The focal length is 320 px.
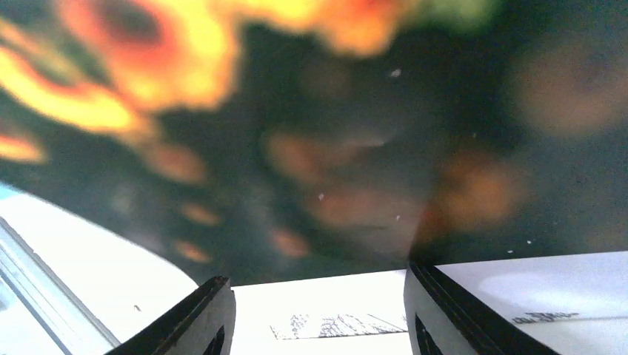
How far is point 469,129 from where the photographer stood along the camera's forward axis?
7.7cm

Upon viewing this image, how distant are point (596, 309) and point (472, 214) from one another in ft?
0.135

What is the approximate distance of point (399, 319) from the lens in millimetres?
108

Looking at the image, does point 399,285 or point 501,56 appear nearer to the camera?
point 501,56

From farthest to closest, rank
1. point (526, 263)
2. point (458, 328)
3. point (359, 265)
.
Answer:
point (359, 265) > point (526, 263) > point (458, 328)

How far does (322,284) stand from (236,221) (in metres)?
0.040

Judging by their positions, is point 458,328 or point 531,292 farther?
point 531,292

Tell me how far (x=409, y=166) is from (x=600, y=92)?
4.2 cm

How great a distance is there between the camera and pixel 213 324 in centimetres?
7.6

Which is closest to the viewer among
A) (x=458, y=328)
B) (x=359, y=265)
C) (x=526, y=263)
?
(x=458, y=328)

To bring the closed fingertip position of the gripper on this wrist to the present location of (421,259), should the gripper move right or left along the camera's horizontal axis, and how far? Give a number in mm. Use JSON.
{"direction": "right", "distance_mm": 31}

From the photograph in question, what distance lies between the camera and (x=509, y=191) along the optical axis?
0.080 m

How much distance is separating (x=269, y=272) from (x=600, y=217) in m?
0.106

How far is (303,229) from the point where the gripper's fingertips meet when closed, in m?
0.023

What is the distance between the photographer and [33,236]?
0.286 meters

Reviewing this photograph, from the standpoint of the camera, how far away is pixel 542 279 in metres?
0.088

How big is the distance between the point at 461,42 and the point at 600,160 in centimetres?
4.1

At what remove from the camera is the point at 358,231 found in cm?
10.2

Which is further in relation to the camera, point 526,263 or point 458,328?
point 526,263

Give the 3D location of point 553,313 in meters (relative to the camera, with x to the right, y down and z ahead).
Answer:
(0.068, 0.038, 0.090)

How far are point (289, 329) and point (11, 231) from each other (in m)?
0.337

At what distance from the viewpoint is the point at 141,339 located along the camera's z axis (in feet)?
0.186

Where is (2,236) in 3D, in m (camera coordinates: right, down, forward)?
(-0.310, 0.056, 0.313)

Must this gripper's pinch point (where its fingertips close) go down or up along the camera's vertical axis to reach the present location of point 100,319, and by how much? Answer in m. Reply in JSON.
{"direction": "down", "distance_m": 0.080}

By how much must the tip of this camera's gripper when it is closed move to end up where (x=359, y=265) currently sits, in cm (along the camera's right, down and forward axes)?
(1.3, -0.5, 1.4)

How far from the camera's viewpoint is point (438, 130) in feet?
0.259

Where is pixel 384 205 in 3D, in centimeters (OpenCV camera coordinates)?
(2.1, 0.8, 9.4)
